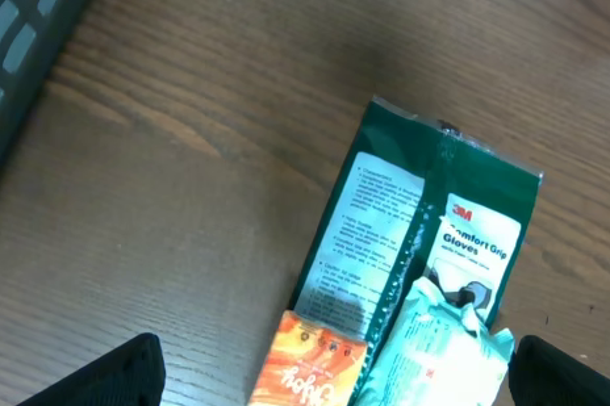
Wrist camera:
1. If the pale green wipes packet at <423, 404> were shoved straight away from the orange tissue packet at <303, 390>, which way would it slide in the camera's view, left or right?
right
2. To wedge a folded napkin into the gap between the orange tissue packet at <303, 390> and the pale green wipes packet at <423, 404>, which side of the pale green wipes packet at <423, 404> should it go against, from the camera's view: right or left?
left
